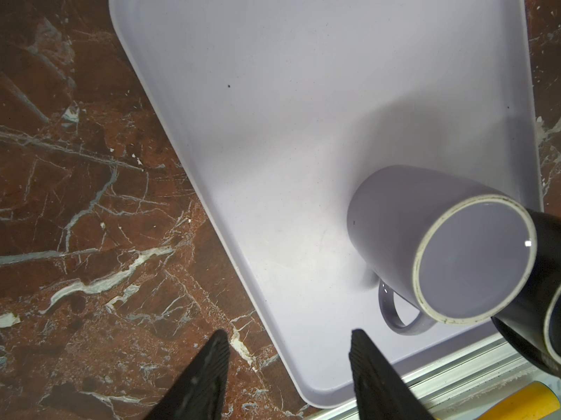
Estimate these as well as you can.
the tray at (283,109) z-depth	18 cm
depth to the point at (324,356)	24 cm
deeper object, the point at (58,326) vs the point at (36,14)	the point at (58,326)
